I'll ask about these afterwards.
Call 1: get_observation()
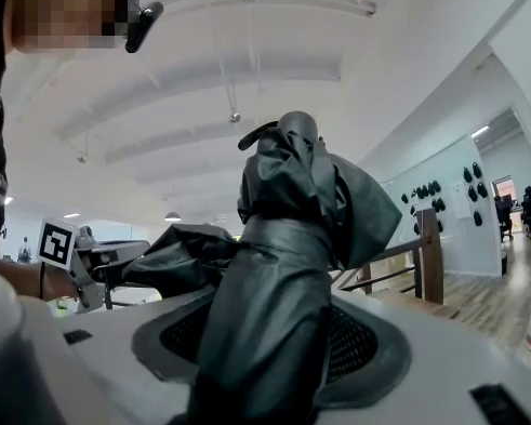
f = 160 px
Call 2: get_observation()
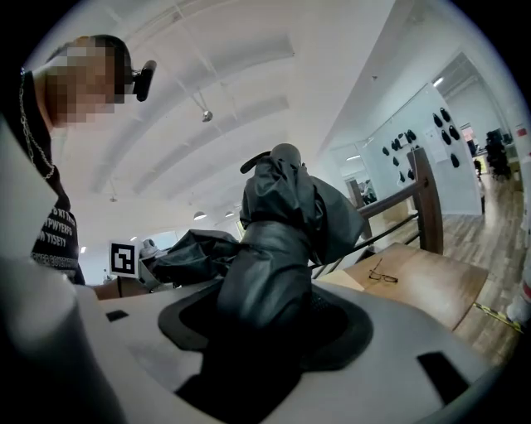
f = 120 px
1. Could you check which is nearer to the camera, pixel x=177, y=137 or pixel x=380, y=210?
Pixel x=380, y=210.
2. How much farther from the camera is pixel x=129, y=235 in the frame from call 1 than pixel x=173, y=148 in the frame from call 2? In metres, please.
2.4 m.
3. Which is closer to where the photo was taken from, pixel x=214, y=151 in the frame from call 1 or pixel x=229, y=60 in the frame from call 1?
Pixel x=229, y=60 in the frame from call 1.
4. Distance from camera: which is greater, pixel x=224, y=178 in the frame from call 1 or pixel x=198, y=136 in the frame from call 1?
Pixel x=224, y=178 in the frame from call 1.
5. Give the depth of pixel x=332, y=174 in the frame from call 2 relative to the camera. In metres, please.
2.9 m.
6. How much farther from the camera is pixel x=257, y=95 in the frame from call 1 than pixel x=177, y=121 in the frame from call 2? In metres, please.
0.5 m.
